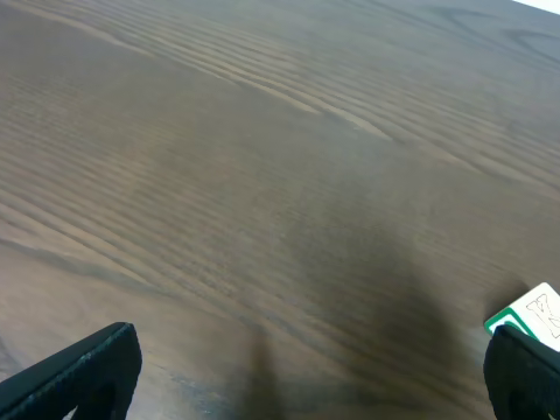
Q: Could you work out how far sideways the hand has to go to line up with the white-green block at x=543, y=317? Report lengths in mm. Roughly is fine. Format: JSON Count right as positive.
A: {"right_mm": 121}
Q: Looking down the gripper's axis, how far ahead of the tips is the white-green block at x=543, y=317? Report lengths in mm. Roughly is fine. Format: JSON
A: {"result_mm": 79}
